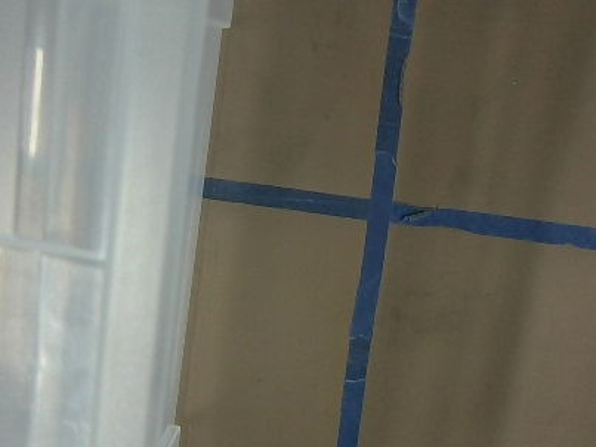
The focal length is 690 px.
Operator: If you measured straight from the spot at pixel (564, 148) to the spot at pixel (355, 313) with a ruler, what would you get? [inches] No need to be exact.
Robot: Roughly 5 inches
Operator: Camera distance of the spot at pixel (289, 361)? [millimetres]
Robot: Roughly 334 millimetres
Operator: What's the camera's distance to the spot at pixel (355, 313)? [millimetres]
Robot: Roughly 324 millimetres
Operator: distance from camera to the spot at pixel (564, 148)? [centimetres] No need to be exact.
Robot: Roughly 30 centimetres
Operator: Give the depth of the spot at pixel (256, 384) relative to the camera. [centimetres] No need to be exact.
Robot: Roughly 34 centimetres
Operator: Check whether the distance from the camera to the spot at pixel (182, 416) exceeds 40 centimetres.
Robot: No
